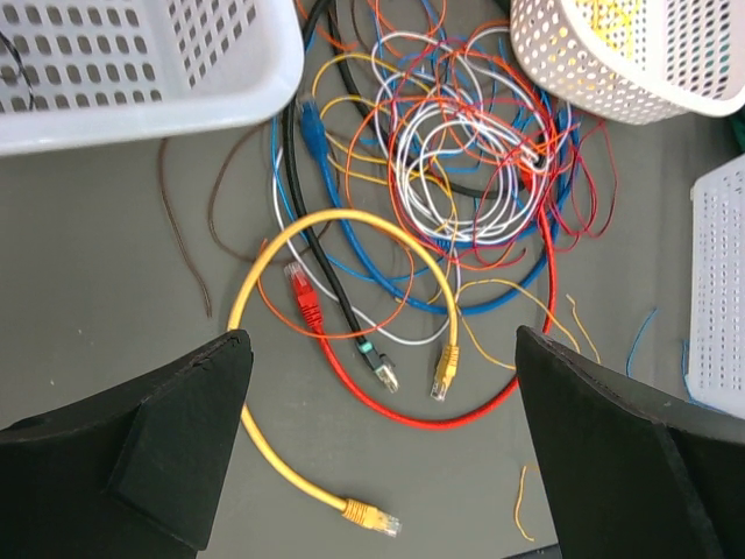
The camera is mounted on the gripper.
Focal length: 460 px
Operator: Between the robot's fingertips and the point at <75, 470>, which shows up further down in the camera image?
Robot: the point at <75, 470>
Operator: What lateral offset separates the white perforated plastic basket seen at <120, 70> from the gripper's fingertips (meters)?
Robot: left by 0.149
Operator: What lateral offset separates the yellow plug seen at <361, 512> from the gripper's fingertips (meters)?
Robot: left by 0.012
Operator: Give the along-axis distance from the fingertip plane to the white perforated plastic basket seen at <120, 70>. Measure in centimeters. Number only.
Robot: 17.3
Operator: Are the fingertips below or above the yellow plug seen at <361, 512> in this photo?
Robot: above
